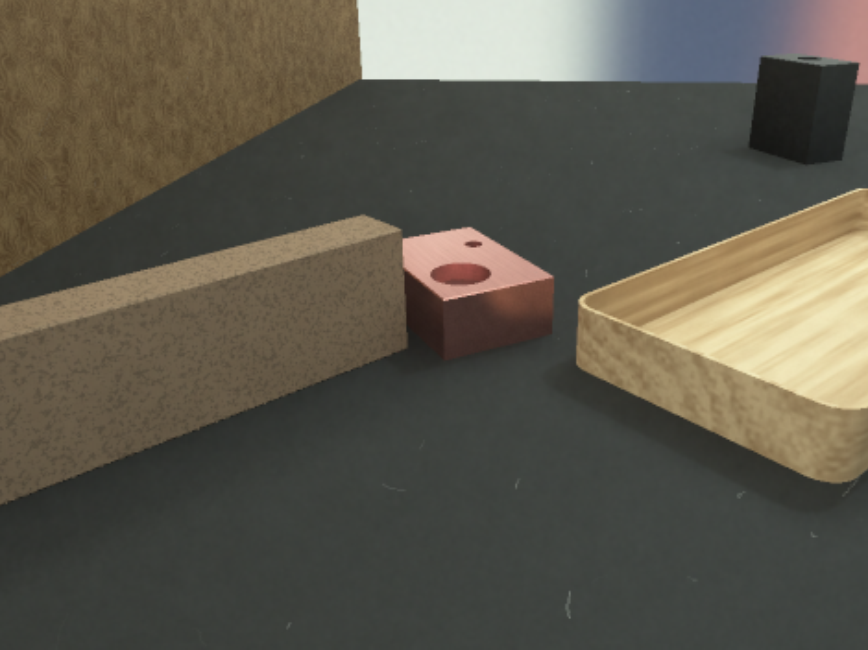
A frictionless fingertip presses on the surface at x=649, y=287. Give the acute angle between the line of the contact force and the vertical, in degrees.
90

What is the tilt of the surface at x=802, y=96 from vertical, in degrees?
0

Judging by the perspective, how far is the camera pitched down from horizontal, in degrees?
25

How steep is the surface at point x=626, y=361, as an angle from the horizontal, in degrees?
90

